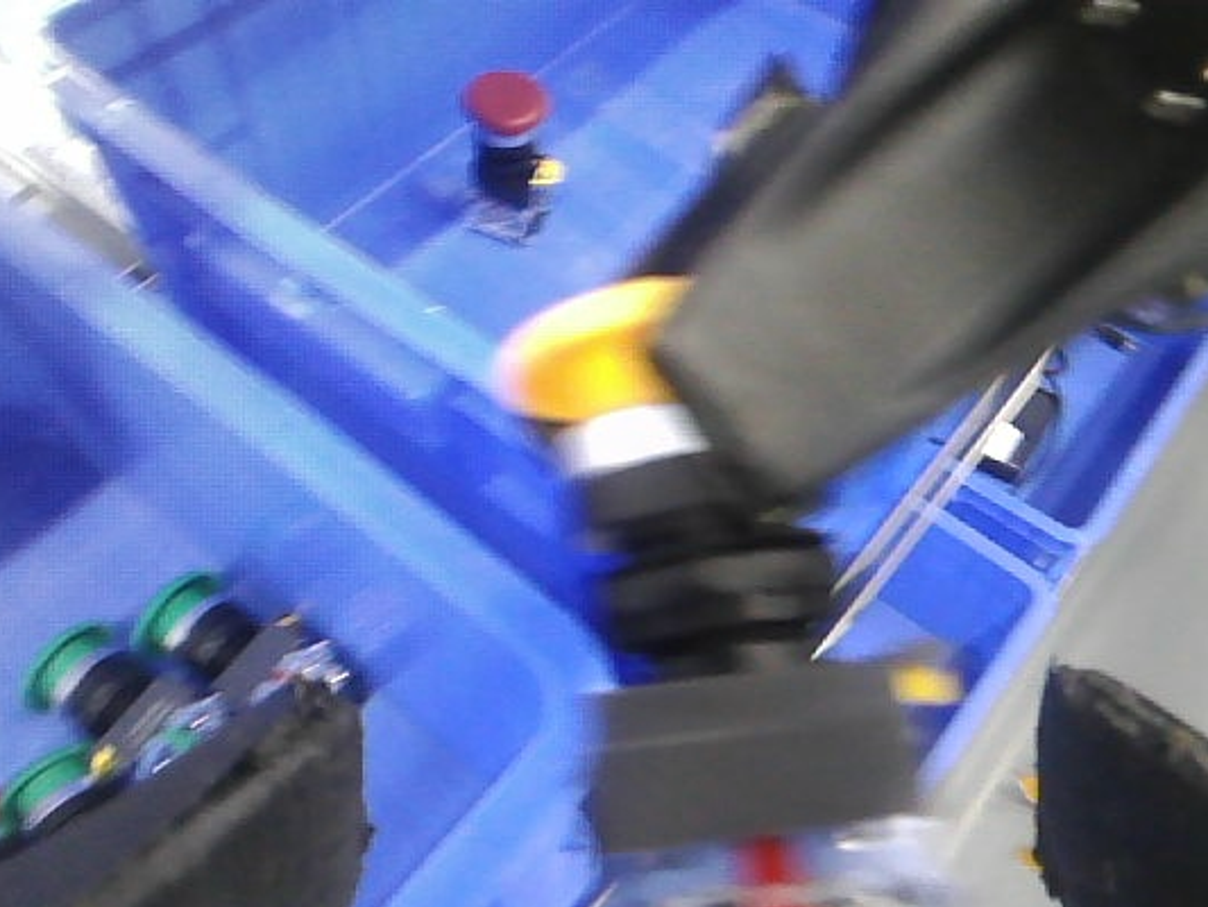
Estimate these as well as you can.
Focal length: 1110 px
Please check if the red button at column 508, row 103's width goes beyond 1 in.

yes

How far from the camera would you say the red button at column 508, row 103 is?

0.539 m

